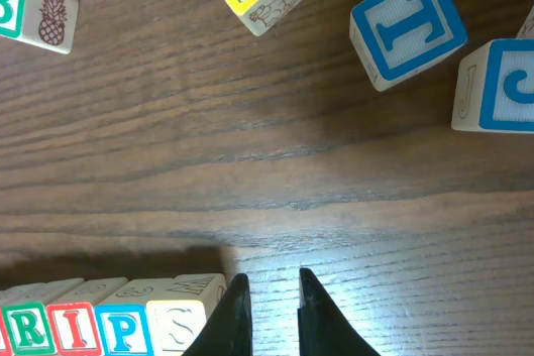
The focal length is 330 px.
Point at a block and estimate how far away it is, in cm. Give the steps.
Position in the image: (522, 86)
Opposite edges: (521, 39), (521, 132)
Apparent size = 132 - 39 = 93 px
True size ≈ 3.0 cm
Distance = focal length * true size / apparent size = 330 * 3.0 / 93 = 10.6 cm
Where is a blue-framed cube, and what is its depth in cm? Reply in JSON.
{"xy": [122, 323], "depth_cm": 16.0}
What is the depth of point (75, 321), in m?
0.17
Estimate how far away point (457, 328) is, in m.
0.15
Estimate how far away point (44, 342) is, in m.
0.17
